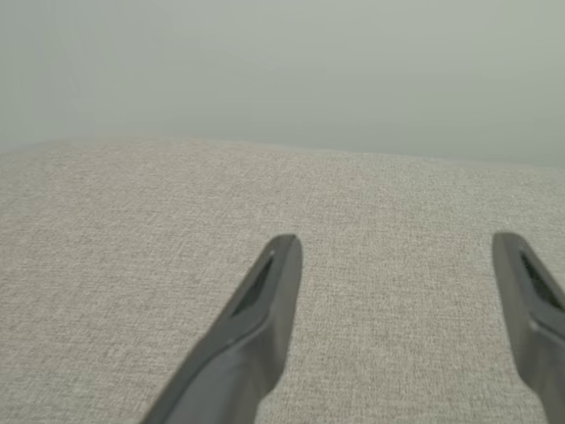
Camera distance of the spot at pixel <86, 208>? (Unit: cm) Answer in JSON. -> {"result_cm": 33.4}
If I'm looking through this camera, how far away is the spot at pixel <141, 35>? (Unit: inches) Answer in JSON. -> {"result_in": 27.1}
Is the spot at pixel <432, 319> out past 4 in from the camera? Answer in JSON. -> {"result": true}
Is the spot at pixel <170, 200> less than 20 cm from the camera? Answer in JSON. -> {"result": false}
